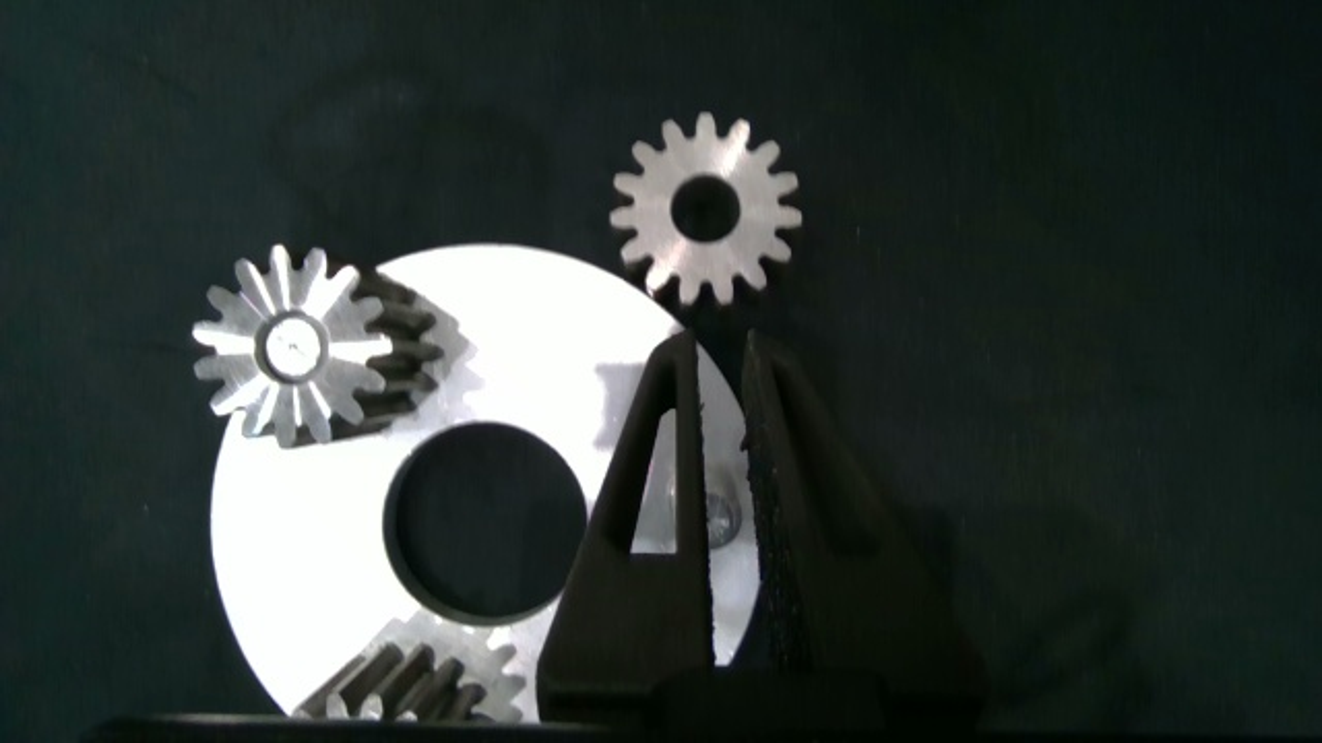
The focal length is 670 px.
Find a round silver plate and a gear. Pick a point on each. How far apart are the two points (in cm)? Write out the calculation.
Round silver plate: pixel (548, 337), depth ≈ 16.1 cm
Gear: pixel (709, 157), depth ≈ 14.5 cm
Offset across the image ≈ 5.3 cm
Depth offset = 16.1 − 14.5 = 1.6 cm
Straight-line distance = √(offset across the image² + depth offset²) = √(5.3² + 1.6²) = 5.5 cm
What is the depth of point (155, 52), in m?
0.17
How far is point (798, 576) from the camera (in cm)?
7.7
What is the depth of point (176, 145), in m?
0.17
